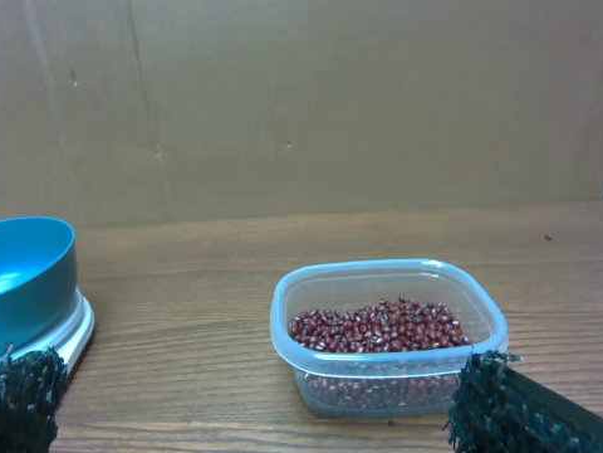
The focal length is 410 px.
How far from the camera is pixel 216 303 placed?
435 millimetres

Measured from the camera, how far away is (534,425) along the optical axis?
75mm

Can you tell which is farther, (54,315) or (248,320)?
(248,320)

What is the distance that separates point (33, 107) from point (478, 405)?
2.153 ft

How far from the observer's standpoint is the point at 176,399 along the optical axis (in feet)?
1.049

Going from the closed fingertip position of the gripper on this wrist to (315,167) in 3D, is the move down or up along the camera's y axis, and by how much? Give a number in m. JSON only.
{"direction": "up", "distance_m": 0.121}

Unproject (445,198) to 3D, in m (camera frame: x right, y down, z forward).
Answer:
(0.216, -0.043, 0.640)

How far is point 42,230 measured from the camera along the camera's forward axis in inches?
15.58

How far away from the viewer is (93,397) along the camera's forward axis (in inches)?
12.71

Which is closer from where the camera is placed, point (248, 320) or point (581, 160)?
point (248, 320)

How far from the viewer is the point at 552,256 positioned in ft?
1.651

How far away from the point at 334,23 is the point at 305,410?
45.4 cm

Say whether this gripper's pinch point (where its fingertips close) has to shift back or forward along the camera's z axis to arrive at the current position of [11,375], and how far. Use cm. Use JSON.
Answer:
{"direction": "back", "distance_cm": 2.3}

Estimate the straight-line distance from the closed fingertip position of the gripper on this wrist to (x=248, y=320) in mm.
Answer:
323

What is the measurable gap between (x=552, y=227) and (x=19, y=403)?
629mm

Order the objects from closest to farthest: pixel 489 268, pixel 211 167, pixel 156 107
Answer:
pixel 489 268 < pixel 156 107 < pixel 211 167

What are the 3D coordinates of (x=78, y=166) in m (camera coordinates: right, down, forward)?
(-0.339, -0.091, 0.589)

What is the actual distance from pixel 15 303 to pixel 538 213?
641 millimetres

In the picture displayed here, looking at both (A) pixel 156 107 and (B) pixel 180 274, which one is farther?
(A) pixel 156 107

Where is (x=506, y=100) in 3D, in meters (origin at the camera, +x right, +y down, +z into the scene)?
(0.278, -0.172, 0.579)

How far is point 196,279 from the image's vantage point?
0.480 m

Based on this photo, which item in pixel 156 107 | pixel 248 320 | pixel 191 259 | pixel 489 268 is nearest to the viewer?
pixel 248 320

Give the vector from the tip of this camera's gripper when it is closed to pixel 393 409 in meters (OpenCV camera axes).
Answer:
(0.072, 0.092, 0.194)

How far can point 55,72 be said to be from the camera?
53.0cm

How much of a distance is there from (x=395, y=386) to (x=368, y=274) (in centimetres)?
10.7

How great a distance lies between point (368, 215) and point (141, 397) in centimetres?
40.9

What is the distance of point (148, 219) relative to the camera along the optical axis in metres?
0.632
